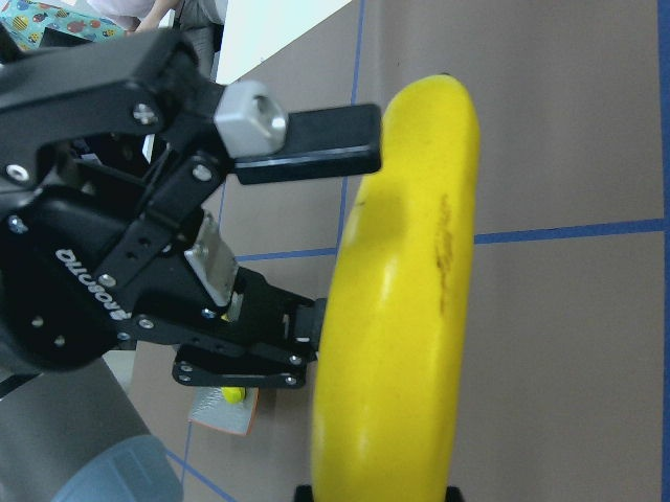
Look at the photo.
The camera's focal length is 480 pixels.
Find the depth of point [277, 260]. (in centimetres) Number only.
78.8
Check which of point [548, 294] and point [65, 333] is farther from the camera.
point [548, 294]
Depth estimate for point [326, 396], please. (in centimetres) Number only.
12.7
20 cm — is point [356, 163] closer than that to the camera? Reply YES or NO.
YES.
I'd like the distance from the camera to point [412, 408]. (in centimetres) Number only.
11.8
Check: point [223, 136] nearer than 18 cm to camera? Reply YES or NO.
YES.
